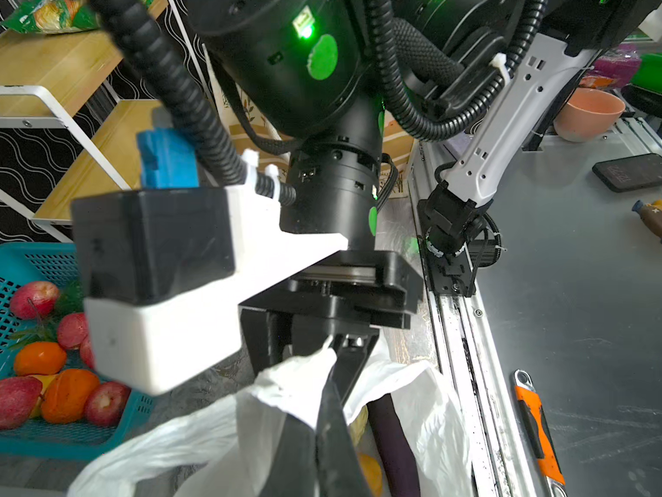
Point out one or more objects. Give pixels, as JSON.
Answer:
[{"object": "dark purple aubergine", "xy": [394, 439]}]

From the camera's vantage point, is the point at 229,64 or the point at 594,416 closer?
the point at 229,64

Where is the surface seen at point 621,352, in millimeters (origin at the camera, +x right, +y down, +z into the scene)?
(438, 146, 468)

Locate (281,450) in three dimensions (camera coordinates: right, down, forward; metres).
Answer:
(-0.011, 0.042, 0.067)

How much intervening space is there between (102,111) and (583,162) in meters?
1.13

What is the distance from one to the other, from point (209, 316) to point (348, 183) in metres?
0.10

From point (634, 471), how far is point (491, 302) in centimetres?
23.6

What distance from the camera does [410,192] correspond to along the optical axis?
64.0cm

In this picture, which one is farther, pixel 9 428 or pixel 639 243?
pixel 639 243

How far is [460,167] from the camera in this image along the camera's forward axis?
0.41 metres

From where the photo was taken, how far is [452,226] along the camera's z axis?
449 millimetres

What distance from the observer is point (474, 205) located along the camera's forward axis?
416 mm

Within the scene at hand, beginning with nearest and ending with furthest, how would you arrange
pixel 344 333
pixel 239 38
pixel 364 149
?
pixel 239 38 < pixel 344 333 < pixel 364 149

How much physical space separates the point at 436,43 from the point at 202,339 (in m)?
0.17

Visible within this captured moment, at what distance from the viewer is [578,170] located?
0.66 m

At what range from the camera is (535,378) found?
1.488 feet

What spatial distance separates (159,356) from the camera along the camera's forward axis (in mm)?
67

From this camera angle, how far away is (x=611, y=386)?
17.58 inches
